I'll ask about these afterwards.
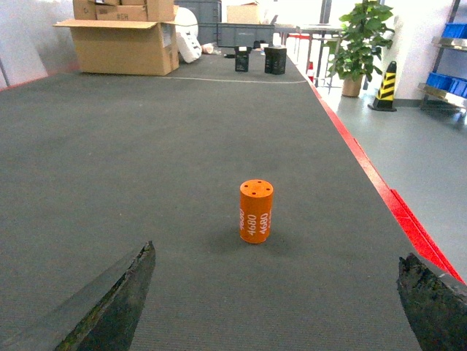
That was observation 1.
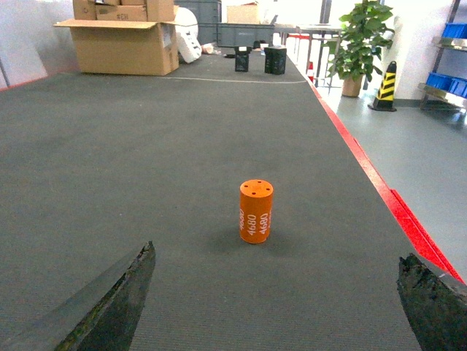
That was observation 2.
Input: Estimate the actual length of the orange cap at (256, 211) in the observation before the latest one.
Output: About 3.5 in
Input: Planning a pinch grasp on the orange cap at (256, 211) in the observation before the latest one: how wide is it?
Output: About 1.7 in
